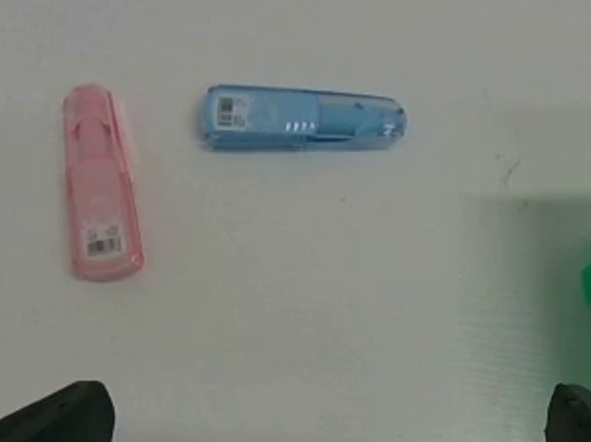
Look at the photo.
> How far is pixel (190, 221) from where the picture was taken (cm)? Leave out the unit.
32
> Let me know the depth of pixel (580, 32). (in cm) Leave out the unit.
35
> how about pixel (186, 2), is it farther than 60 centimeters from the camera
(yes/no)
No.
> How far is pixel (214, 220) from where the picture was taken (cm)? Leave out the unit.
32
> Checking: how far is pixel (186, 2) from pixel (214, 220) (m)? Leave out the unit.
0.10
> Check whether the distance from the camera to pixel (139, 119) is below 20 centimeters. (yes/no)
No.
